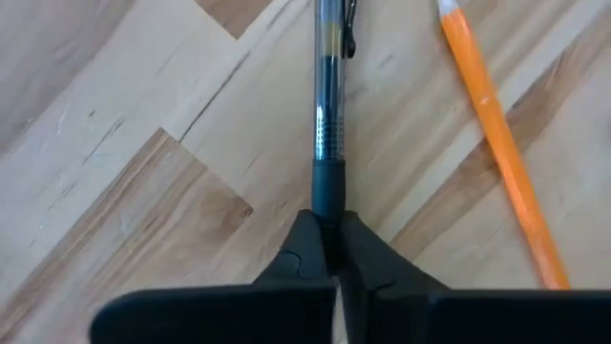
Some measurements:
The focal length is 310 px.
<question>If the pen near (327, 124) were moved slightly leftward in the frame, would it get farther from the orange pencil near (496, 124) in the image?</question>
<answer>Yes.</answer>
<question>If a crop box centered on the pen near (327, 124) were slid until it was centered on the orange pencil near (496, 124), would it slide right or left?</question>
<answer>Right.</answer>
